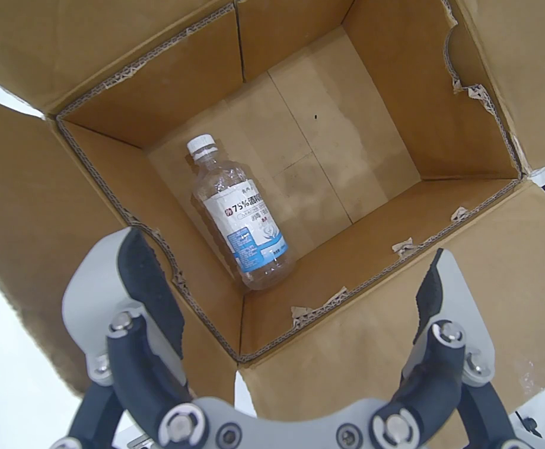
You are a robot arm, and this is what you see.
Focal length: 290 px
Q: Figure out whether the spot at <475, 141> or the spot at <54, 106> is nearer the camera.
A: The spot at <54, 106>.
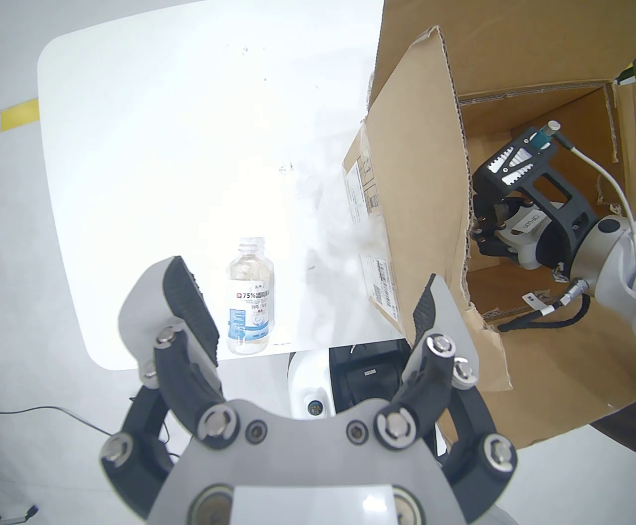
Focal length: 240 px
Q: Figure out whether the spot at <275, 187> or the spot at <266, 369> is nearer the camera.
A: The spot at <275, 187>.
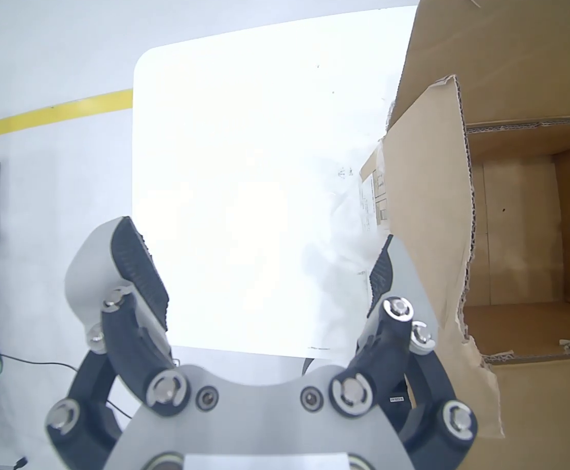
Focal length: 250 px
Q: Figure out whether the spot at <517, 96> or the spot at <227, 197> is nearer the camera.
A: The spot at <517, 96>.
